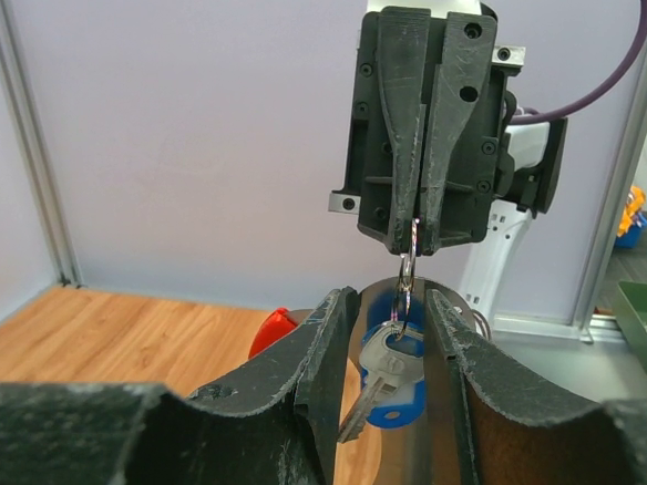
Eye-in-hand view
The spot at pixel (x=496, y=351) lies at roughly 93 mm from the camera.
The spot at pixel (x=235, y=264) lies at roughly 964 mm from the camera.
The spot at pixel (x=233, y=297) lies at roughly 1000 mm from the camera.
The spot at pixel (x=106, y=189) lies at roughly 952 mm from the camera.
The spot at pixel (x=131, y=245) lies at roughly 996 mm from the camera.
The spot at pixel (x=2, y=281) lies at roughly 910 mm from the camera.
